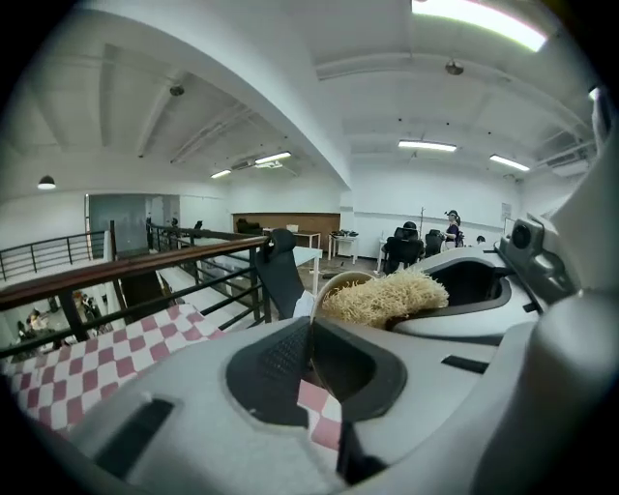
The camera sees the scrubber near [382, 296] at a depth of 0.09 m.
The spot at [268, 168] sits 5.09 m from the camera.
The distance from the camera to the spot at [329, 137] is 2.11 m.
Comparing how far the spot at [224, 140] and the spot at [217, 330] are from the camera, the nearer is the spot at [217, 330].
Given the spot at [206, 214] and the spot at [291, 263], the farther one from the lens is the spot at [206, 214].
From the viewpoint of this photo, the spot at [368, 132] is 2.68 m away.
